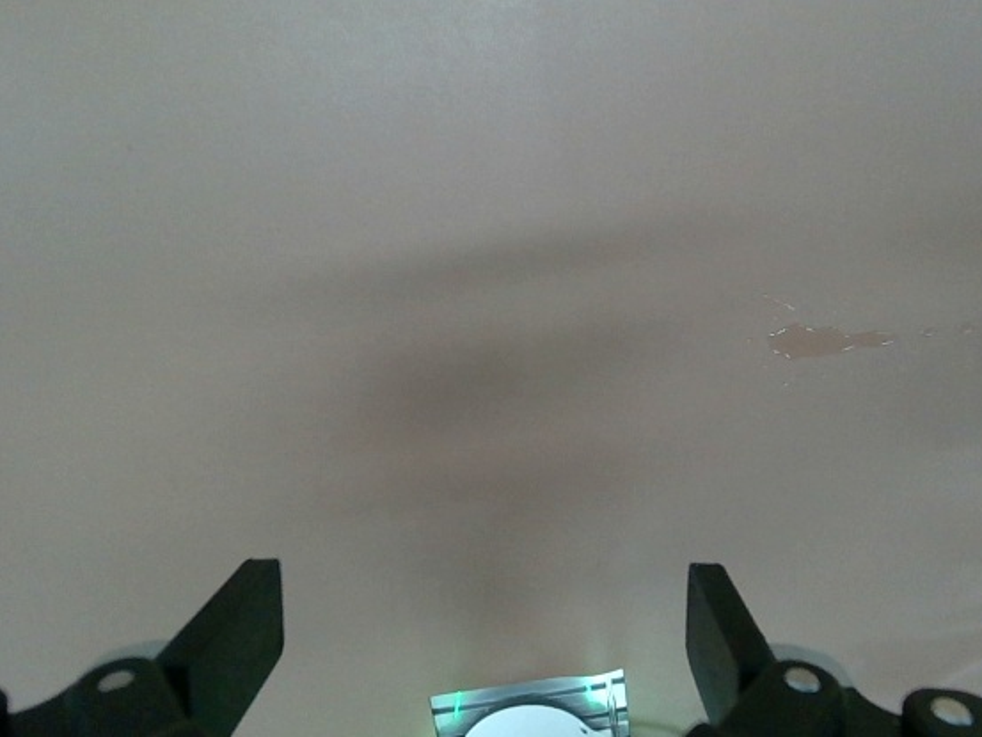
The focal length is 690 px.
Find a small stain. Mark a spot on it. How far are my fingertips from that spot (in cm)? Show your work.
Where the fingertips would meet: pixel (487, 578), depth ≈ 16.4 cm
Small stain: pixel (796, 341), depth ≈ 59.1 cm
Forward = object depth - fingertip depth = 59.1 - 16.4 = 42.7 cm
Right of the fingertips ≈ 23.9 cm
Down from the fingertips ≈ -4.2 cm
Straight-line distance = √(forward² + right² + down²) = √(42.7² + 23.9² + (-4.2)²) = 49.1 cm
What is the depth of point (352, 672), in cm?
66.7
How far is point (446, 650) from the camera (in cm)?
66.5
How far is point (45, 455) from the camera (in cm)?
58.0
